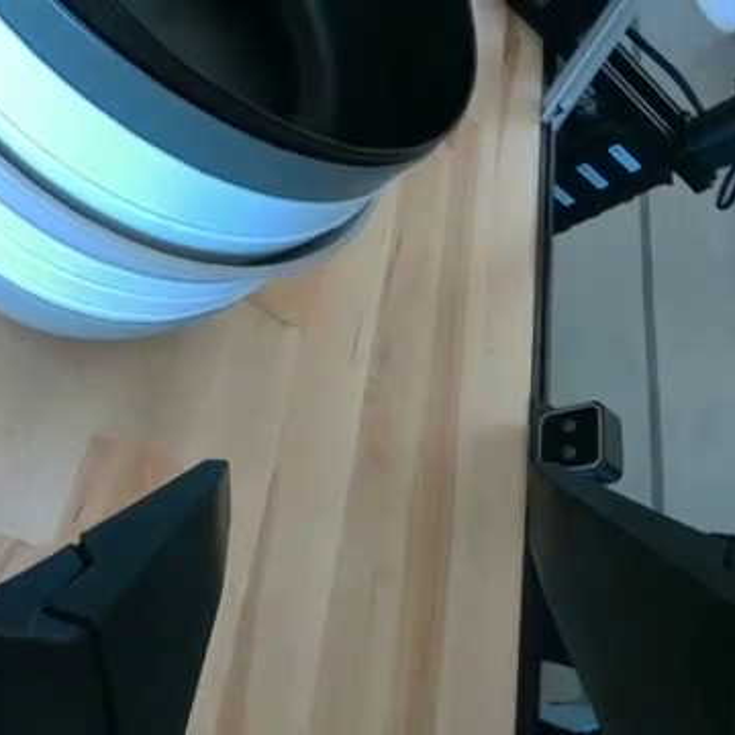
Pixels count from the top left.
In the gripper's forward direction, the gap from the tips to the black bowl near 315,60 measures 9.0 inches.
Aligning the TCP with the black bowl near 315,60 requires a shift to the left.
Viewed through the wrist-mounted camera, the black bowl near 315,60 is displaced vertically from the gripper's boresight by 3.5 inches up.
